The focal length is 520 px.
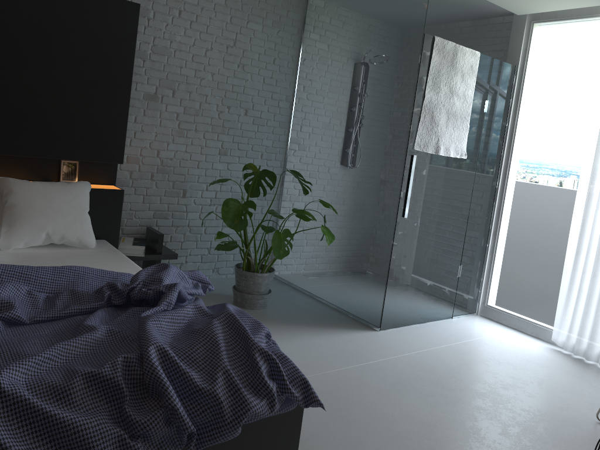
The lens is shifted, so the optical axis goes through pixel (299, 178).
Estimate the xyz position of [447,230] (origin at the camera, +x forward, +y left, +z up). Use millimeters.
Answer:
(3993, -1141, -399)

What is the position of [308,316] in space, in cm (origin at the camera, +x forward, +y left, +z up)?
(380, -6, -101)

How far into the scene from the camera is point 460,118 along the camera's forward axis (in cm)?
387

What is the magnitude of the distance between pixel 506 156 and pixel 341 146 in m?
1.39

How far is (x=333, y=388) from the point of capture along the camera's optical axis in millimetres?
2721

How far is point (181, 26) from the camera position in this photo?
3.94m

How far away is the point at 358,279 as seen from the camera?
3872 millimetres

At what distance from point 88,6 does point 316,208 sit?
2.25 m

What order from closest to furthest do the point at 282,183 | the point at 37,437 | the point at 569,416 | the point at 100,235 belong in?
1. the point at 37,437
2. the point at 569,416
3. the point at 100,235
4. the point at 282,183

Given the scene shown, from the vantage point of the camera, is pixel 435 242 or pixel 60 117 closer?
pixel 60 117

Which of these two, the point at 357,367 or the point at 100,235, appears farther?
the point at 100,235

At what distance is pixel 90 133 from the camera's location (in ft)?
11.4

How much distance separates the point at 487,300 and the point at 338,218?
1.48 metres

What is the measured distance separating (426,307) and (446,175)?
3.35 feet

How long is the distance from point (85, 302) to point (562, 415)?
2485mm

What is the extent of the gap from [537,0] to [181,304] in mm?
3221

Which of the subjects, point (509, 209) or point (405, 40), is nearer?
point (405, 40)

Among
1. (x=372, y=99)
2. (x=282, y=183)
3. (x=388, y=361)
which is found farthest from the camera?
(x=282, y=183)

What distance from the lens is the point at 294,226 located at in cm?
454

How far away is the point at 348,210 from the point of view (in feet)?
13.1

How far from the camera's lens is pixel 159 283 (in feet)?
6.87

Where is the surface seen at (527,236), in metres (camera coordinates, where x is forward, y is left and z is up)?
(4.16, -1.83, -0.46)

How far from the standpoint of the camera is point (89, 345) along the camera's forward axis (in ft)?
5.23
